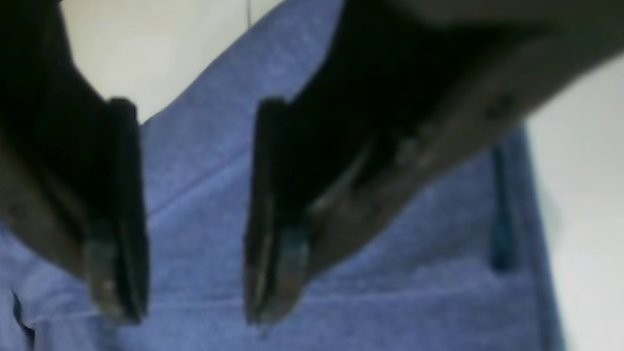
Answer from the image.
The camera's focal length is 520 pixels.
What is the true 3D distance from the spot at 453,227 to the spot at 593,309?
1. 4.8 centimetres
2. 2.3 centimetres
1. 4.8 centimetres
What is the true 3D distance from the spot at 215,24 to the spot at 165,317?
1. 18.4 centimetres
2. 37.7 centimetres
1. 18.4 centimetres
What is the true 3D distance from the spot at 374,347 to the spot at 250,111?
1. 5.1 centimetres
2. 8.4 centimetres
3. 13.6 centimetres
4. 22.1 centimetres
3. 13.6 centimetres
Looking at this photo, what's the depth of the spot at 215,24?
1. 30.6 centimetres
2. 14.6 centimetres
1. 30.6 centimetres
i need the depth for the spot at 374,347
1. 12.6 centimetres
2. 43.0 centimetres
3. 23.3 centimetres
3. 23.3 centimetres
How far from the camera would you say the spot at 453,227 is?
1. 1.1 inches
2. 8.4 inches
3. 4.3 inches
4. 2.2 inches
2. 8.4 inches
